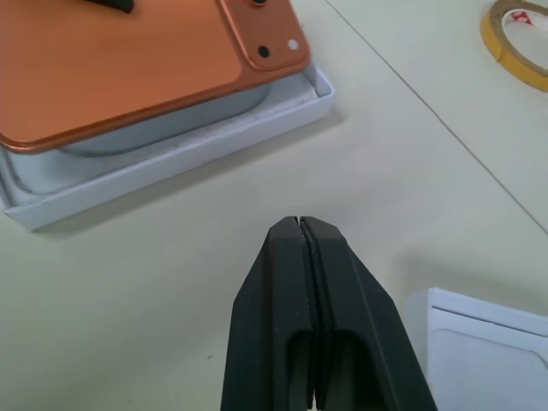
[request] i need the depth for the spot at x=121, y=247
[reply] 16.8 cm.
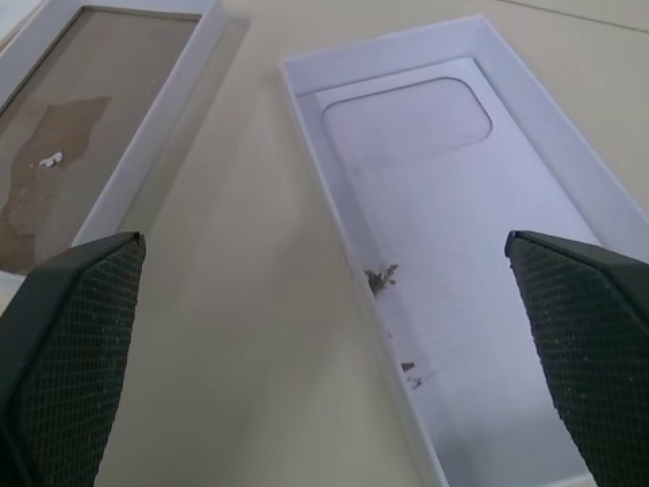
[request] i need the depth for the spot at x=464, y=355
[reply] 18.8 cm.
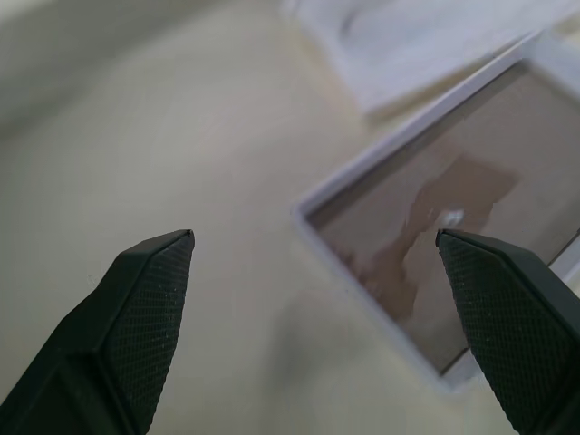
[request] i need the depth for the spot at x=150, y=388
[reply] 6.9 cm.
